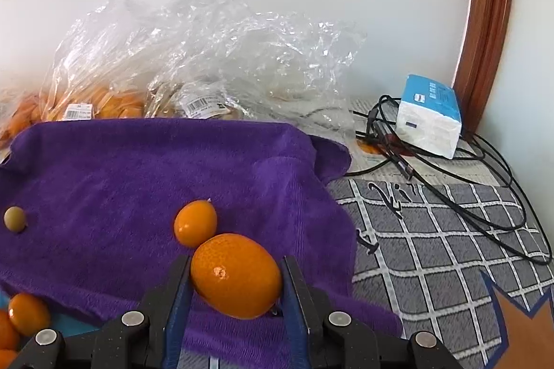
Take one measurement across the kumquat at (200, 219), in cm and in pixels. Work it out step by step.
Real size ≈ 3.6 cm
Edges: (176, 238), (215, 209)
Apparent size = √((215 - 176)² + (238 - 209)²) = 49 px
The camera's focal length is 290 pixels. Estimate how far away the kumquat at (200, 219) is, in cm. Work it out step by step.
Distance = focal length · real size / apparent size = 290 · 3.6 / 49 = 21.3 cm
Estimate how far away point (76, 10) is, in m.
0.340
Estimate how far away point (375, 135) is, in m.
0.331
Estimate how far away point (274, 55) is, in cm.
33.6
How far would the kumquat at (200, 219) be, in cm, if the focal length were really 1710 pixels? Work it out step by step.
Distance = focal length · real size / apparent size = 1710 · 3.6 / 49 = 125.6 cm
